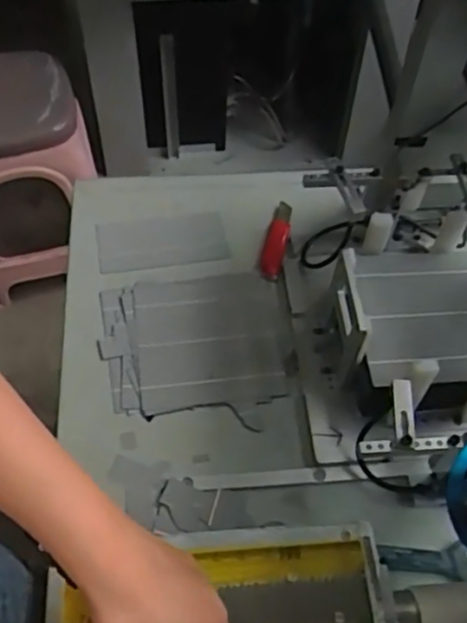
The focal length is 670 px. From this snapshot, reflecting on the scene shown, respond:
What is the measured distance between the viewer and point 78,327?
2.410 ft

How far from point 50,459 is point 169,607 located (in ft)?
0.340

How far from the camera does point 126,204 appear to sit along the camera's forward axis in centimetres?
84.0

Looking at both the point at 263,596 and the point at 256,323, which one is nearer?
the point at 263,596

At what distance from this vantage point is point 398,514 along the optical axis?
2.073 ft

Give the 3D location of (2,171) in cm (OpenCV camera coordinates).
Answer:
(-47.2, -28.5, 135.3)

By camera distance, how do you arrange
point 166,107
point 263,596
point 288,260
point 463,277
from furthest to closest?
point 166,107 > point 288,260 > point 463,277 > point 263,596

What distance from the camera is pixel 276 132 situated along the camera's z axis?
5.705ft

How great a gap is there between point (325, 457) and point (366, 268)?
20.1 centimetres

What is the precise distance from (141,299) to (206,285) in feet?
0.251

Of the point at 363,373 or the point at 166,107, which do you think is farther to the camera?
the point at 166,107

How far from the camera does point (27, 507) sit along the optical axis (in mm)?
352

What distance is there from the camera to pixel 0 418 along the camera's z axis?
0.352 m

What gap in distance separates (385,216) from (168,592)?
0.436m

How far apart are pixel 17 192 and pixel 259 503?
1336 millimetres

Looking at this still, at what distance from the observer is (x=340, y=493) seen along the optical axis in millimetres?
644

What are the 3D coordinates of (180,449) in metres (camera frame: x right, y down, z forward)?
(-0.052, 0.137, 0.664)

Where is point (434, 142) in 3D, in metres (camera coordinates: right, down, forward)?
(0.221, -0.186, 0.733)

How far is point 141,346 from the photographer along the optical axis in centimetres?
72.4

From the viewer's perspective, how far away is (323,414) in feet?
2.213

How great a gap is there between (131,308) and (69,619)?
0.352 metres

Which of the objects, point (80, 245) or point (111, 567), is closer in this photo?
point (111, 567)

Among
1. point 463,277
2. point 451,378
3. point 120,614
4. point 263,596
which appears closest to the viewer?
point 120,614
